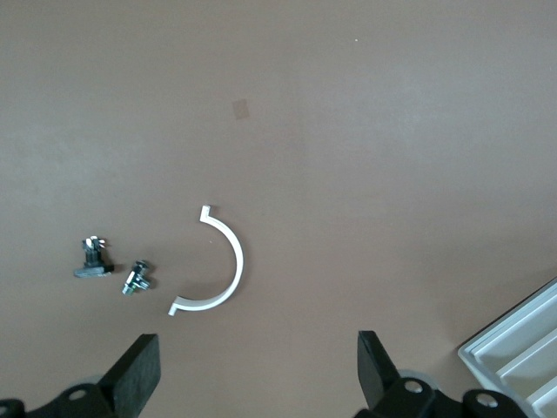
[request] Depth of pixel (338, 241) from the viewer (cm)? Format: JSON
[reply] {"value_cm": 57.4}
[request] What distance separates pixel (311, 23) from pixel (124, 304) (cm)? Format: JSON
[reply] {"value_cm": 56.0}
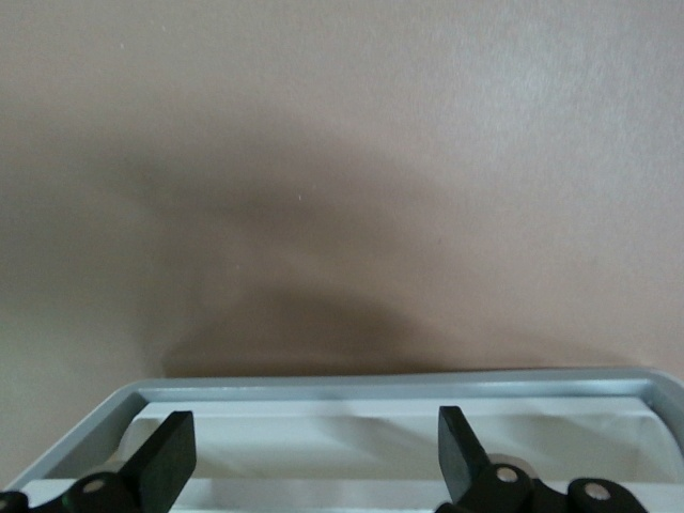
[request] Depth of pixel (457, 260) from the viewer (cm)? Format: JSON
[reply] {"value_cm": 19.5}
[request] What distance separates pixel (534, 68) from pixel (457, 260) (cm)? Format: JSON
[reply] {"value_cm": 8.6}
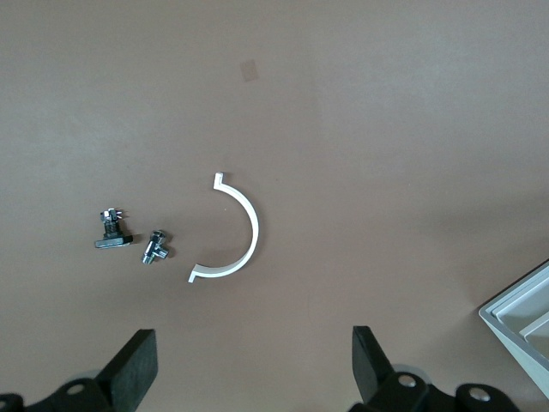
[request] Depth of pixel (513, 233) from the viewer (cm)? Format: JSON
[reply] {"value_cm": 55.5}
[request] What distance separates pixel (256, 57) from pixel (147, 371) (cm)? Format: JSON
[reply] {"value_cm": 47.7}
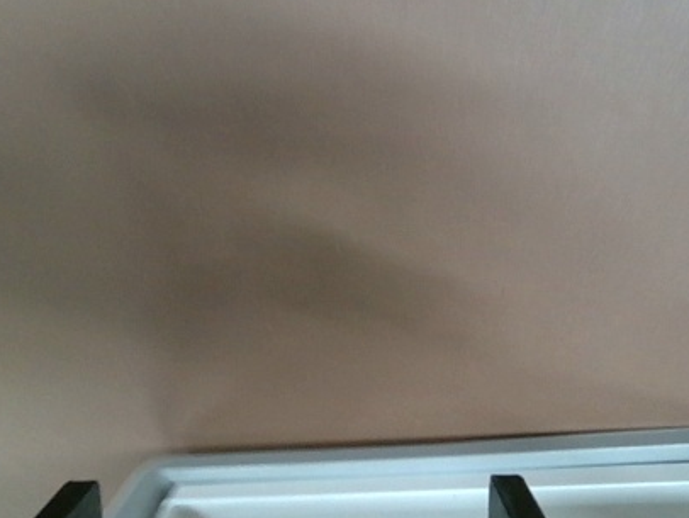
[request] Depth of pixel (521, 365) from the viewer (cm)? Format: JSON
[reply] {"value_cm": 28.0}
[request] What distance separates pixel (55, 513) from pixel (625, 131) (cm)? Format: JSON
[reply] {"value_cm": 21.4}
